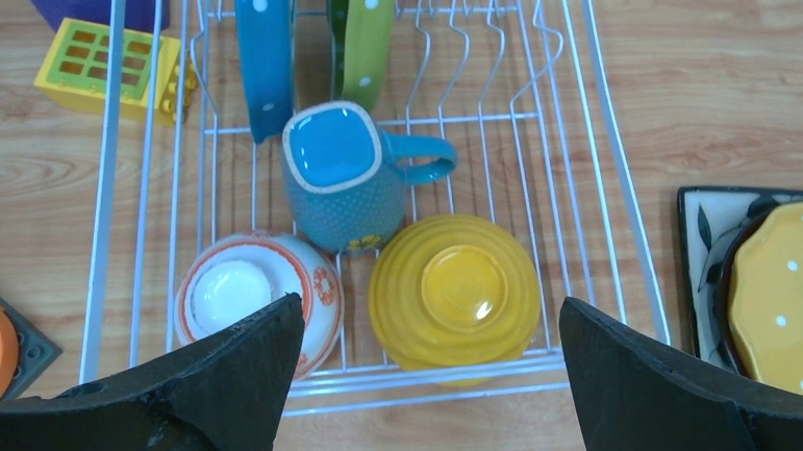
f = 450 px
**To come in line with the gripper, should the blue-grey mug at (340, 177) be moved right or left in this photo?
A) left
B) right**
B) right

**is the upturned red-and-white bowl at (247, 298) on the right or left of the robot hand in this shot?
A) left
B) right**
A) left

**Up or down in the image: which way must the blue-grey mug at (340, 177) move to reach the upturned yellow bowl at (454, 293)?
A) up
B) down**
B) down

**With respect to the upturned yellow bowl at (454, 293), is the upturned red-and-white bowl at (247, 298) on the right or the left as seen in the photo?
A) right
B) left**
B) left

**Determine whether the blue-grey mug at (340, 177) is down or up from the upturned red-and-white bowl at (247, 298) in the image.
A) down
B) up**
B) up

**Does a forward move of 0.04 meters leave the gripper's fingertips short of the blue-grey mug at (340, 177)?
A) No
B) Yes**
B) Yes

